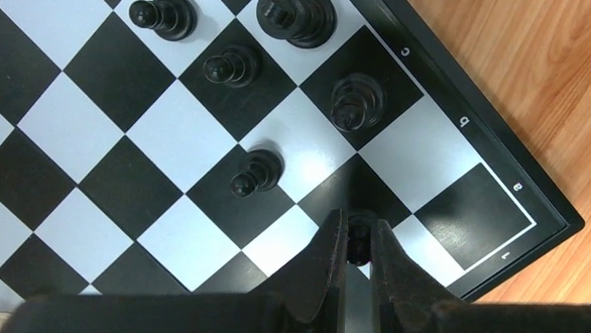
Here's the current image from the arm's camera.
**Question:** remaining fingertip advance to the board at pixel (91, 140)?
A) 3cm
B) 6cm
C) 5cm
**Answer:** A

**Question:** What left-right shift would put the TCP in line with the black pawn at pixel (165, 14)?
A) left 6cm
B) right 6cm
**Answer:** A

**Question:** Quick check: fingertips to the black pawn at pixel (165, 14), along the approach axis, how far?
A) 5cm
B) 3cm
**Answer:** A

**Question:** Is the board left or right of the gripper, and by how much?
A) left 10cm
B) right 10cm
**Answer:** A

